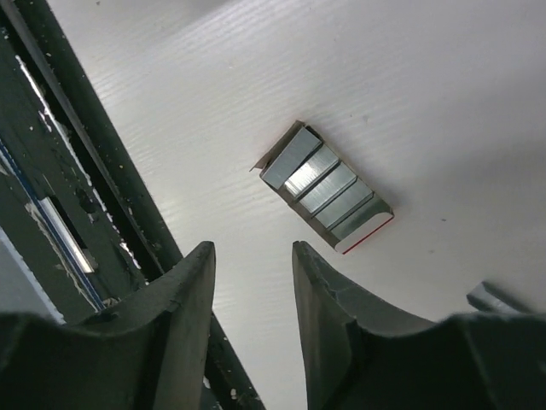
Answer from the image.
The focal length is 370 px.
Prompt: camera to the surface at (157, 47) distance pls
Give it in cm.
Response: The camera is 20.9 centimetres from the surface at (157, 47).

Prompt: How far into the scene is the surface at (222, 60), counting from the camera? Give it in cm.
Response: The camera is 20.3 centimetres from the surface at (222, 60).

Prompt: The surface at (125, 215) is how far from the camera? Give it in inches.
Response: 10.8 inches, roughly.

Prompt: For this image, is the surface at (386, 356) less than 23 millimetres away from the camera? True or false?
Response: False.

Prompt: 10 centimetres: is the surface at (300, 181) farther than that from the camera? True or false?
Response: True.

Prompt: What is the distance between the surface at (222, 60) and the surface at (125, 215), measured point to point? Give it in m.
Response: Best guess: 0.141 metres.

